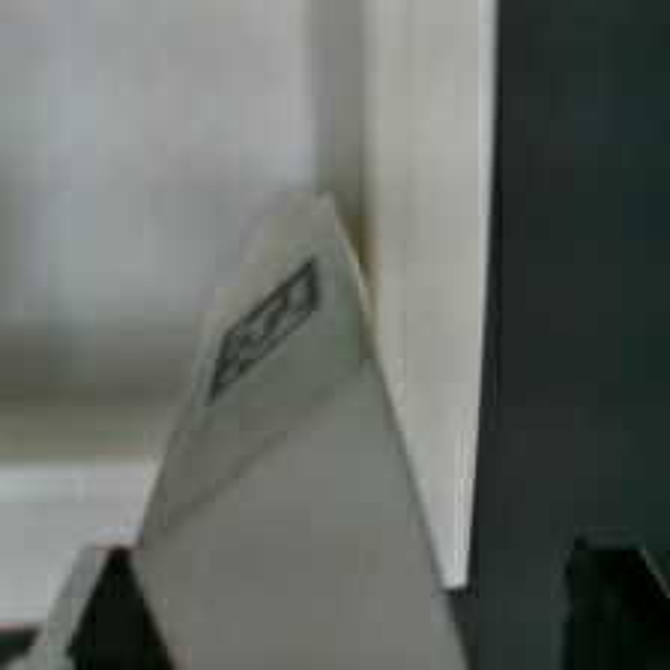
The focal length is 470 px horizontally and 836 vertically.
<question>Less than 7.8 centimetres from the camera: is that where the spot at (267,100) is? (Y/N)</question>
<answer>N.</answer>
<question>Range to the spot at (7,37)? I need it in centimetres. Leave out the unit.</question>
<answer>12.0</answer>
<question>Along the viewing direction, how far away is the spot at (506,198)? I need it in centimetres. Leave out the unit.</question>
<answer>14.5</answer>
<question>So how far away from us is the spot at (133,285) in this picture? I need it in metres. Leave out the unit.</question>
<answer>0.134</answer>
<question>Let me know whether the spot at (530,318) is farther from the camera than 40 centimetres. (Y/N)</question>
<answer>N.</answer>
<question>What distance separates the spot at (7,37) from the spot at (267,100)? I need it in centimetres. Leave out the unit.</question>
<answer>6.6</answer>
